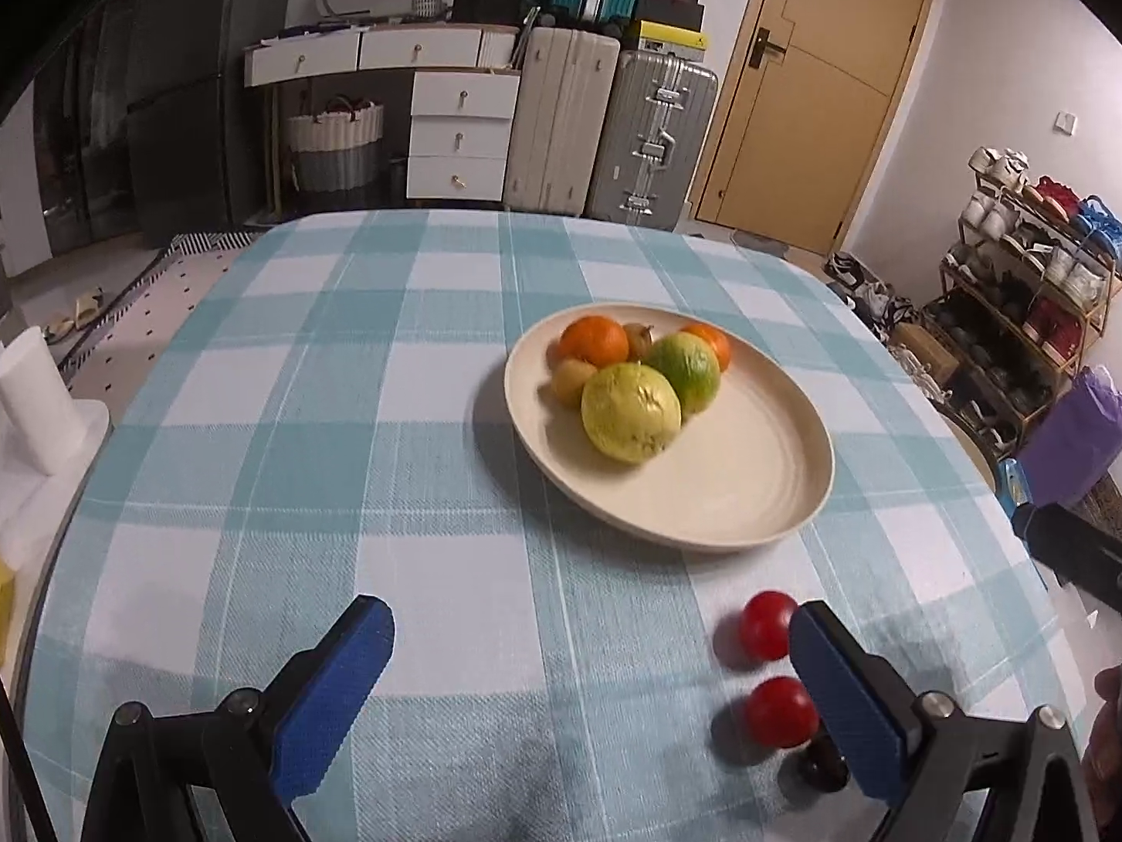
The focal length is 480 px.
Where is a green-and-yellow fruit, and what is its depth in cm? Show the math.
Pixel: (685, 370)
Edges: (663, 337), (711, 402)
Span in pixels = sqrt((711 - 663)^2 + (402 - 337)^2) = 81 px
Actual span ≈ 4.8 cm
Depth = focal length * actual span / span in pixels = 480 * 4.8 / 81 = 28.4 cm
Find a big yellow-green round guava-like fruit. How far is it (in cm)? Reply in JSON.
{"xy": [631, 412], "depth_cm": 23.0}
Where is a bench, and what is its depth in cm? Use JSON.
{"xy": [449, 474], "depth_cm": 23.8}
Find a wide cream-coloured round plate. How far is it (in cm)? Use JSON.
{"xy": [758, 482], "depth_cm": 27.6}
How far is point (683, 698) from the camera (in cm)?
18.4
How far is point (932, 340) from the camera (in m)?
1.41
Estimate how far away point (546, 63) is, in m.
1.23
